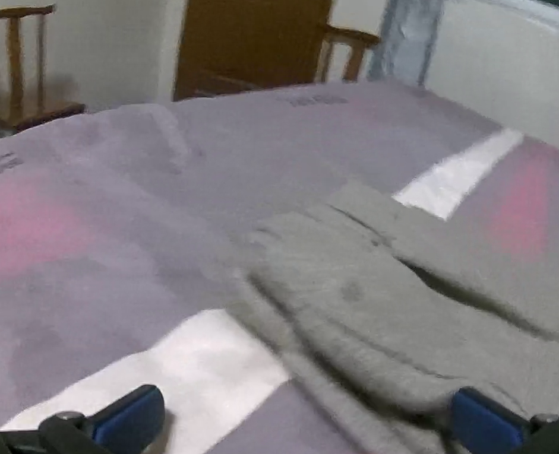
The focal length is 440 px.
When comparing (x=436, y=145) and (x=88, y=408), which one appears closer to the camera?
(x=88, y=408)

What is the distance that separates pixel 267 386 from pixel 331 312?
4.2 centimetres

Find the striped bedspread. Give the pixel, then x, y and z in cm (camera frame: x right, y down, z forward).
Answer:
[24, 269], at (-14.3, 1.9, 21.7)

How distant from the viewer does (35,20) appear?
4.627 feet

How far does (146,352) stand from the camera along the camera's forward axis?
0.182 metres

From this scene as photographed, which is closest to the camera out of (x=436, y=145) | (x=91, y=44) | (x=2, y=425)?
(x=2, y=425)

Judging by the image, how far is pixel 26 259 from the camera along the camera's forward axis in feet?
0.739

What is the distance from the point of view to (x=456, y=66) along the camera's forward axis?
1543mm

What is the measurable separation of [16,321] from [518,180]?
0.616 m

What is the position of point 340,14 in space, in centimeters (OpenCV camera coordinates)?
(23.7, -91.2, 171.2)

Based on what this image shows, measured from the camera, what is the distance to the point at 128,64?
80.53 inches

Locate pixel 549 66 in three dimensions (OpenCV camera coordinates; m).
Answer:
(0.983, -0.643, 1.351)

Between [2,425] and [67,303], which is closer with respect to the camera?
[2,425]

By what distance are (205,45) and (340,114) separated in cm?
164.5

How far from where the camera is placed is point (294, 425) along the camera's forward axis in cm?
16.1

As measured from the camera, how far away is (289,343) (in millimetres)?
187

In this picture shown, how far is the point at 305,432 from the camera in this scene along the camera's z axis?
15.8cm

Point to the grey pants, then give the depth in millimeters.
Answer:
(381,310), 191 millimeters

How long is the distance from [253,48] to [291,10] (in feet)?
0.853
